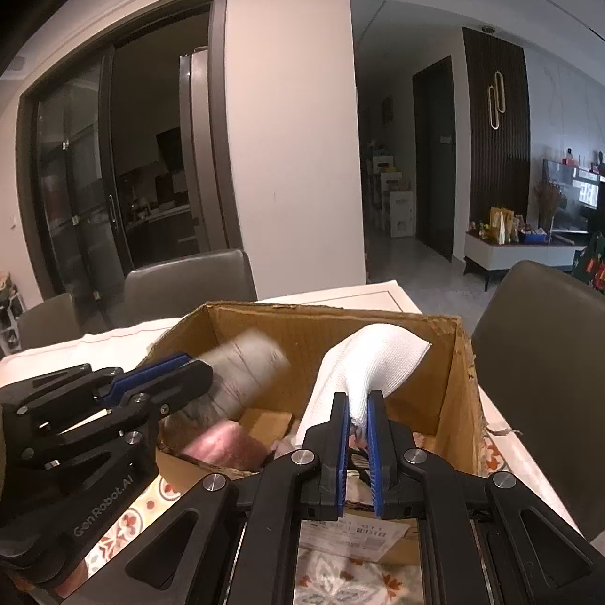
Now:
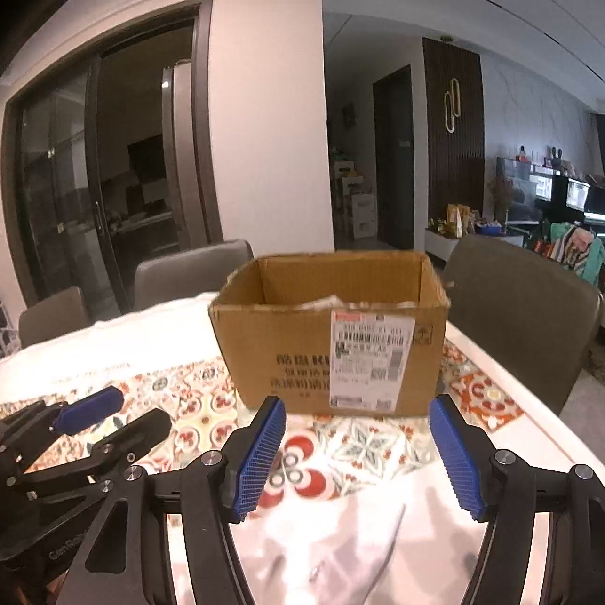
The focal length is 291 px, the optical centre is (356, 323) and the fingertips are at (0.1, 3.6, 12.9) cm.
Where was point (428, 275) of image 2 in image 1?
[463, 363]
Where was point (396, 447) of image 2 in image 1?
[370, 604]
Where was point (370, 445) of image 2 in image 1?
[335, 597]
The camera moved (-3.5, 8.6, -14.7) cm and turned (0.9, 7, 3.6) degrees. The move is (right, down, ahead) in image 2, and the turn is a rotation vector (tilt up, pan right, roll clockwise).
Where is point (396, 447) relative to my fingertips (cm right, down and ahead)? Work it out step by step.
In image 1: (370, 604)
Lens distortion: too large to triangulate
Estimated depth ≈ 28.6 cm
Right of the camera ≈ 4.2 cm
Down from the camera ≈ 13.0 cm
Offset = (right, down, depth) - fingertips = (4.2, 13.0, 28.6) - (0.1, 3.6, 12.9) = (4.1, 9.4, 15.7) cm
Would closing now pinch that exact spot? no
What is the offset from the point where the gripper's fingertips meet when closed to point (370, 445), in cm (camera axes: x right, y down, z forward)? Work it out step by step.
In image 1: (335, 597)
Lens distortion: too large to triangulate
Estimated depth ≈ 29.1 cm
Right of the camera ≈ 1.4 cm
Down from the camera ≈ 13.0 cm
Offset = (right, down, depth) - fingertips = (1.4, 13.0, 29.1) - (0.1, 3.6, 12.9) = (1.3, 9.4, 16.2) cm
Would closing now pinch that exact spot? no
